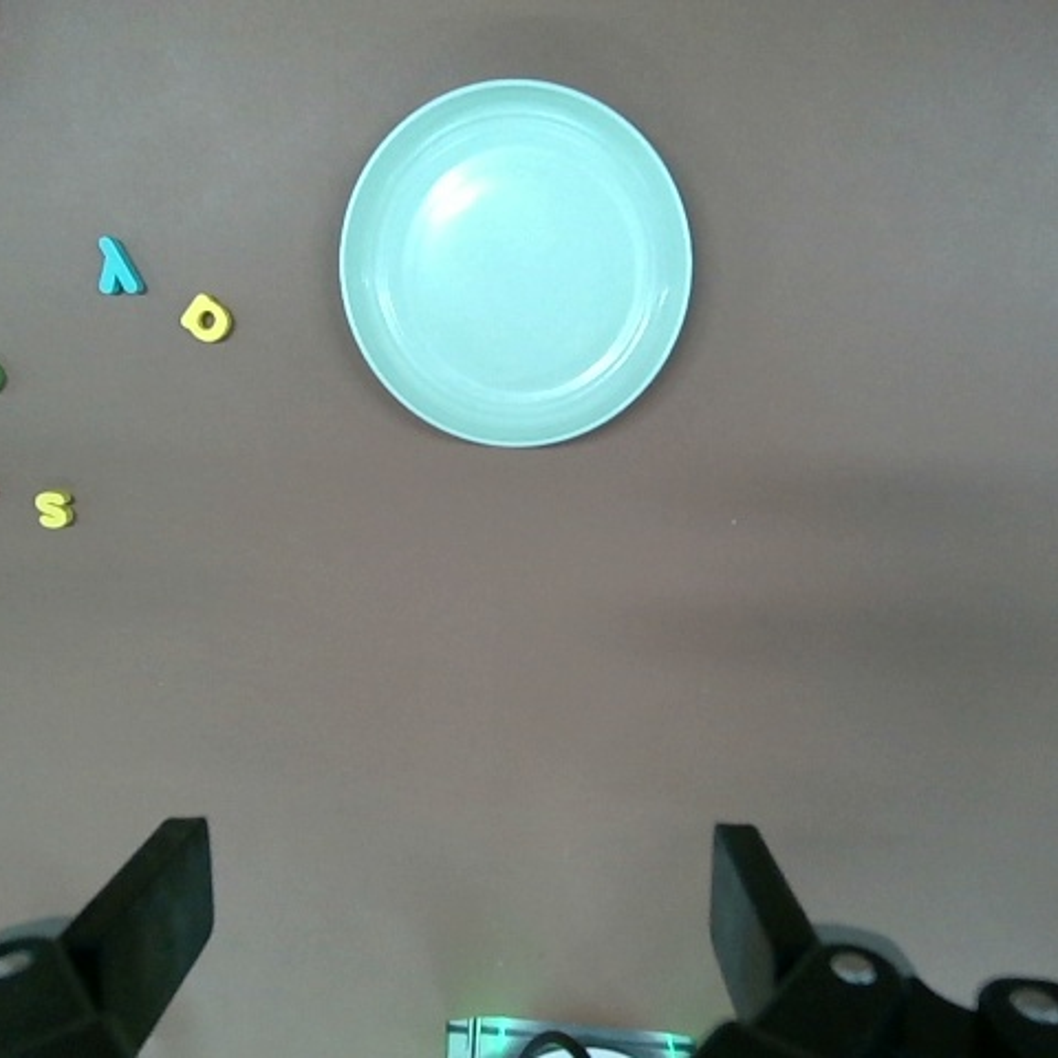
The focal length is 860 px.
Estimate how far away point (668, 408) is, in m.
0.526
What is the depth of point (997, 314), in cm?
50.1
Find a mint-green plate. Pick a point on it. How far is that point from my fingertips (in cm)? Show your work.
Where the fingertips would meet: at (469, 843), depth: about 16.4 cm
Mint-green plate: at (516, 241), depth: about 49.5 cm
Forward = object depth - fingertip depth = 49.5 - 16.4 = 33.1 cm
Right of the fingertips: about 0.6 cm
Down from the fingertips: about -22.9 cm
Distance = sqrt(forward^2 + right^2 + down^2) = sqrt(33.1^2 + 0.6^2 + (-22.9)^2) = 40.3 cm
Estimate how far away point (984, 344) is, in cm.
50.6
